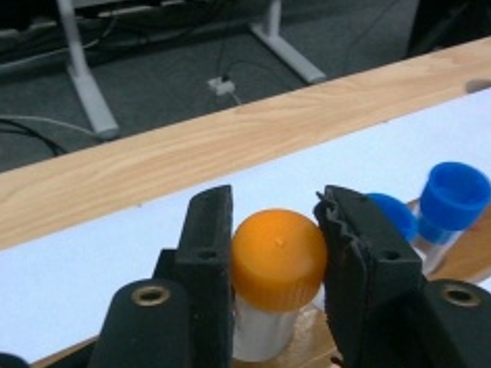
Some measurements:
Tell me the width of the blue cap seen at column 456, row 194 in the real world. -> Something like 15 mm.
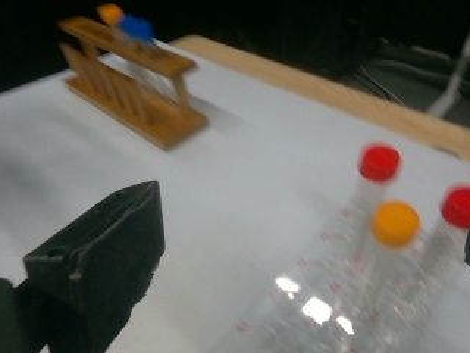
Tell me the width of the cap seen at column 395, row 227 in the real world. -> Something like 21 mm.
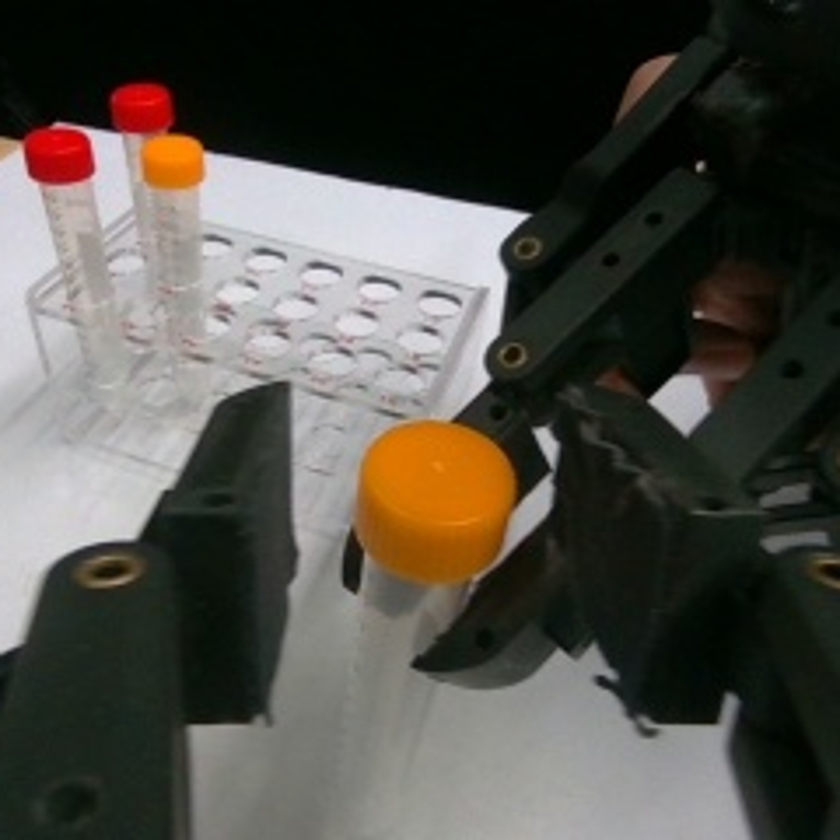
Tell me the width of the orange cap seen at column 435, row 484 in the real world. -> Something like 19 mm.
